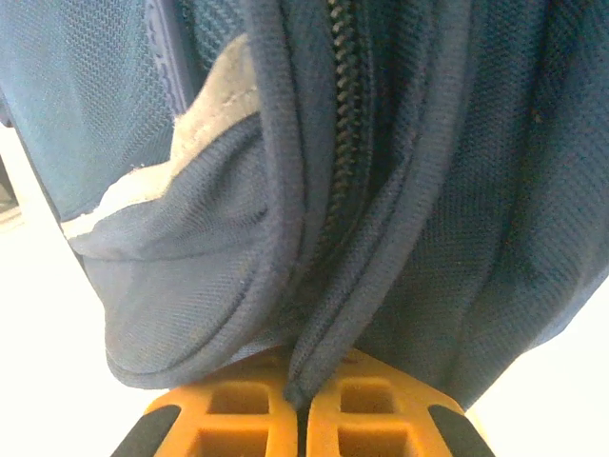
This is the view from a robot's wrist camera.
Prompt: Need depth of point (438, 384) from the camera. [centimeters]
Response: It's about 8.9 cm away.

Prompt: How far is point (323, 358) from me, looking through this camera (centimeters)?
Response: The depth is 6.4 cm.

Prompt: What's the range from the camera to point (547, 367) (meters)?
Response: Roughly 0.156 m.

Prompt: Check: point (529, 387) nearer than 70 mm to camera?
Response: nope

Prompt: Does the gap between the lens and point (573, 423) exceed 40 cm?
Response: nope

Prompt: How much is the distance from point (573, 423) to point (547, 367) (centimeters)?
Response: Close to 3.1 cm.

